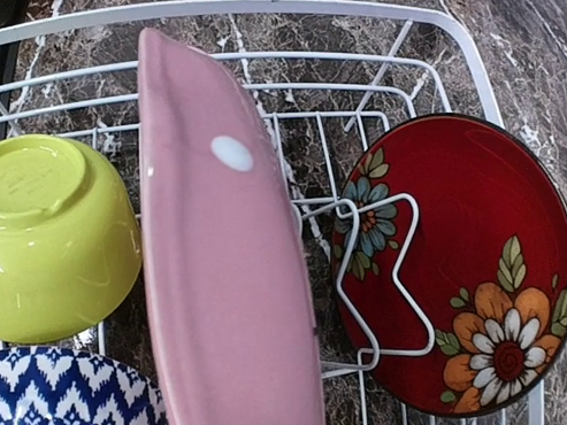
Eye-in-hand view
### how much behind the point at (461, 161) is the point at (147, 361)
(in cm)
roughly 4.8 cm

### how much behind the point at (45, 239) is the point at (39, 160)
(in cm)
roughly 2.2 cm

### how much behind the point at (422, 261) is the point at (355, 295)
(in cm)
roughly 3.9 cm

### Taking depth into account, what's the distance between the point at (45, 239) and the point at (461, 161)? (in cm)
roughly 18.6 cm

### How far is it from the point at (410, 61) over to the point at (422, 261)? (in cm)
roughly 11.9 cm

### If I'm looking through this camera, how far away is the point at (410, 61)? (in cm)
roughly 22.1 cm

